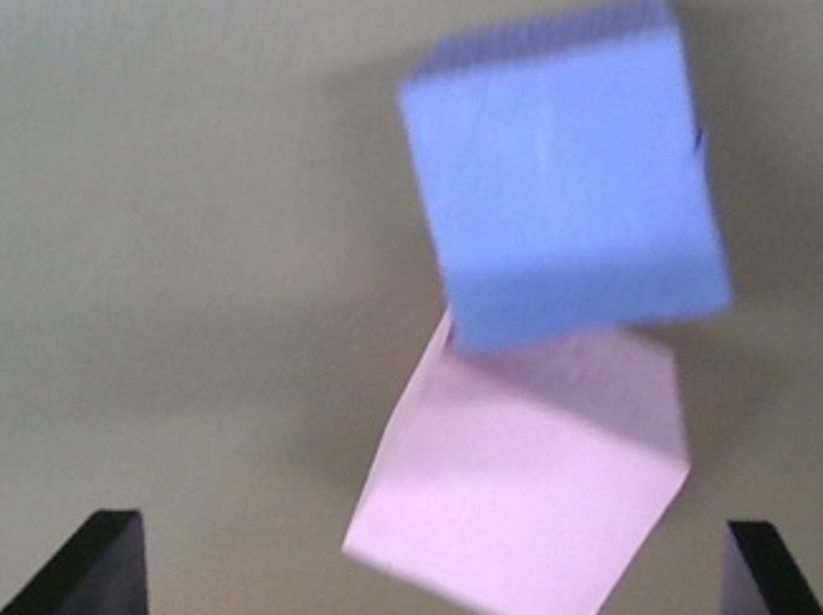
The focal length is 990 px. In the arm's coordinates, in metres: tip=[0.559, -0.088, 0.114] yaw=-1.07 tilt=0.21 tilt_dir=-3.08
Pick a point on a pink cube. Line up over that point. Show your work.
Pink cube: at (520, 482)
Where the gripper would land: (474, 401)
Error right in the image ≈ 0.009 m
Error up in the image ≈ -0.021 m
Image right, in the arm's axes = (cos(yaw), sin(yaw)) = (cos(-1.07), sin(-1.07)) = (0.480, -0.877)
Image up, in the arm's axes = (-sin(yaw), cos(yaw)) = (0.877, 0.480)
Move = error right * image right + error up * image up = 0.009 * (0.480, -0.877) + (-0.021) * (0.877, 0.480) = (-0.014, -0.018) m
Goal = tip + move = (0.559, -0.088) + (-0.014, -0.018) = (0.545, -0.106) m
Length of the move = sqrt((-0.014)^2 + (-0.018)^2) = 0.023 m
Lined up already (within 0.02 m)? 0.023 >= 0.02, so no
